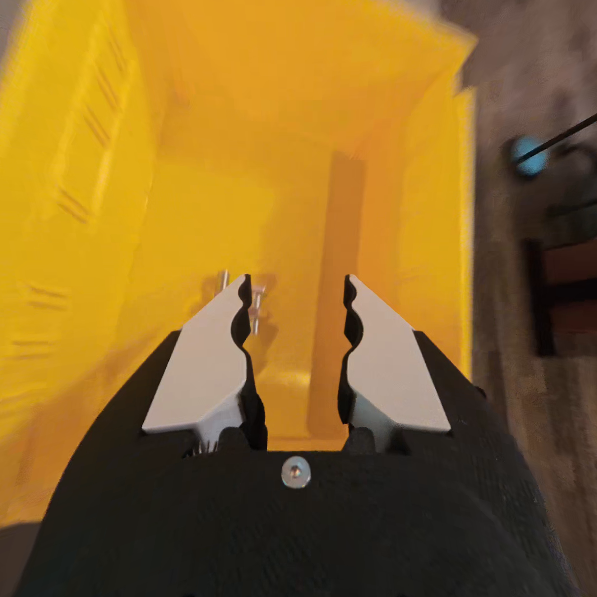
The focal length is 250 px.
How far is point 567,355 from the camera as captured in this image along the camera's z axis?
1214 millimetres

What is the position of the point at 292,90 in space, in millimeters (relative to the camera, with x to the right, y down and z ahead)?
(-5, -160, 193)

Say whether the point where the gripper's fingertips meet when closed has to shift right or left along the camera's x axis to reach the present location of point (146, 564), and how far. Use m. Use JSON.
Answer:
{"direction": "left", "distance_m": 0.024}

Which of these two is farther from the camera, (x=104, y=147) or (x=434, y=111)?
(x=434, y=111)

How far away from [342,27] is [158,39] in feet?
0.40

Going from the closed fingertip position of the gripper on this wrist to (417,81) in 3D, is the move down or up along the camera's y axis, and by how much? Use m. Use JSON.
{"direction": "up", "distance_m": 0.137}

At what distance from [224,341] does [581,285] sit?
1.57 m

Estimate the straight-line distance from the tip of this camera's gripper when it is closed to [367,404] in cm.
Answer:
9.8

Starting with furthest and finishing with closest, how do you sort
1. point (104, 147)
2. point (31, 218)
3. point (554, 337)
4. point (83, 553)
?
point (554, 337), point (104, 147), point (31, 218), point (83, 553)

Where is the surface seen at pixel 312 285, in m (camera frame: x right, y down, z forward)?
(0.012, -0.012, 0.220)

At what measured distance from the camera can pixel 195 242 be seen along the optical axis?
20.0 centimetres

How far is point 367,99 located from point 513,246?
4.755ft

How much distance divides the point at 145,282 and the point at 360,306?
0.534 feet

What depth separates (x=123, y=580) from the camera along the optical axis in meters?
0.04

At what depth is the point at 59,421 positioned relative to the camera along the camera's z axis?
0.449 feet

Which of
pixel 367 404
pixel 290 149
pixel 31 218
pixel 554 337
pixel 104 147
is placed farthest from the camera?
pixel 554 337

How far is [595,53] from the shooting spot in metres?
1.63

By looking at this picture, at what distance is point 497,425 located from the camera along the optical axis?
0.06 meters

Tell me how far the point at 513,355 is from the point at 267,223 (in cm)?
139.0

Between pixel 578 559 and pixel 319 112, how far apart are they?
6.235ft

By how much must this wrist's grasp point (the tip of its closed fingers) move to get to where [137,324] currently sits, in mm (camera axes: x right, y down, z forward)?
(-116, 32, 29)

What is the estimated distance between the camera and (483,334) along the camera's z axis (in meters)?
1.11

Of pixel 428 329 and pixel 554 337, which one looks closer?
pixel 428 329

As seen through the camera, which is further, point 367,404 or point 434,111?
point 434,111

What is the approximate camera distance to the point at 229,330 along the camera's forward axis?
0.09 metres

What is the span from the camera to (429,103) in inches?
6.91

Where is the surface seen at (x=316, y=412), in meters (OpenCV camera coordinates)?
(0.015, 0.094, 0.206)
